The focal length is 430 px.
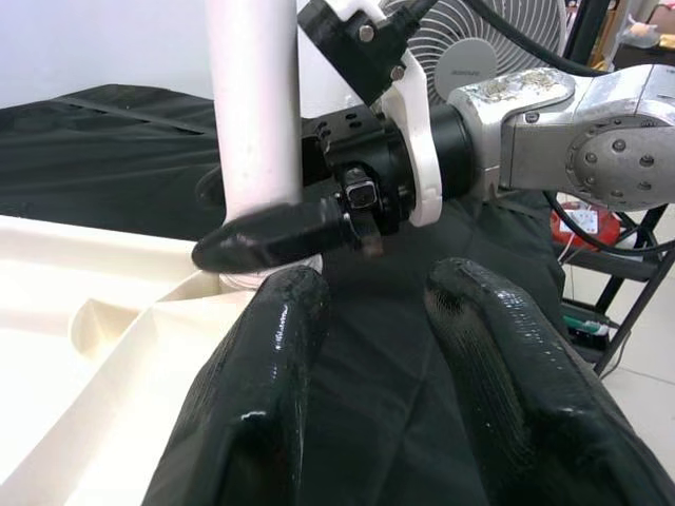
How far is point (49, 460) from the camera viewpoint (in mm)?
163

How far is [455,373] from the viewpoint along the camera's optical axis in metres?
0.087

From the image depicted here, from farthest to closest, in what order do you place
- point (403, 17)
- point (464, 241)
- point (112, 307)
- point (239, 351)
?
1. point (464, 241)
2. point (112, 307)
3. point (403, 17)
4. point (239, 351)

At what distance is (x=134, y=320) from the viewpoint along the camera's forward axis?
20.3 cm

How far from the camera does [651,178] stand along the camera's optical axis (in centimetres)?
17.6

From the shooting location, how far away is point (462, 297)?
0.254ft

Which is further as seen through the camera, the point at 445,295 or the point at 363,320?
the point at 363,320

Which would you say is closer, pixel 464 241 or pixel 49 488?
pixel 49 488

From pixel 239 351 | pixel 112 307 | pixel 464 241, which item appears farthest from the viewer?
pixel 464 241

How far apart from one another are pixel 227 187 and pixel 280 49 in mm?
60

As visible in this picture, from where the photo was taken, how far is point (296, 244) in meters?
0.171

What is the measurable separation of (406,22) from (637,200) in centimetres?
12.4

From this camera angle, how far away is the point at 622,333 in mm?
841

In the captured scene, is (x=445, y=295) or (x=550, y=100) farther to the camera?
(x=550, y=100)

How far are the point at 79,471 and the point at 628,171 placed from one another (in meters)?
0.251

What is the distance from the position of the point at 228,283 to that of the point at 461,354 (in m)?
0.152

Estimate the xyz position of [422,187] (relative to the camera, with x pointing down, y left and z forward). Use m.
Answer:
(-0.030, -0.036, 0.187)

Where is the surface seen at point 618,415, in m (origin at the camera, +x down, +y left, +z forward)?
(0.021, -0.037, 0.057)

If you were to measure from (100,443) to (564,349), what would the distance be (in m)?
0.183

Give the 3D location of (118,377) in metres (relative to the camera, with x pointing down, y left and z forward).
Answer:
(0.053, 0.096, 0.188)

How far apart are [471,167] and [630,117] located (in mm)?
64

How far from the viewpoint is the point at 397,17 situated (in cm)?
14.8

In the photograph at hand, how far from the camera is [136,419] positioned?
184 mm
